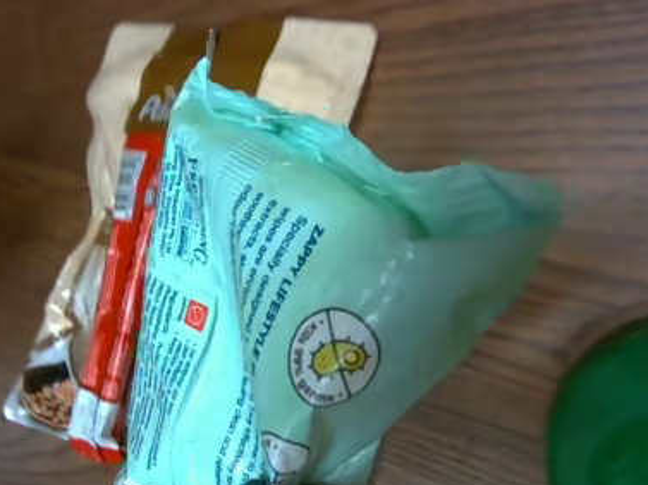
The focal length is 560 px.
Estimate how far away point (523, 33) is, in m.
0.21
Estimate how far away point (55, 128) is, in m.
0.33
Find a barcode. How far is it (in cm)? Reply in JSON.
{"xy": [133, 157], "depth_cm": 26.1}
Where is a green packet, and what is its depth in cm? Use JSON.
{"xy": [339, 265], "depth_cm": 7.7}
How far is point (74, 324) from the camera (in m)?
0.30
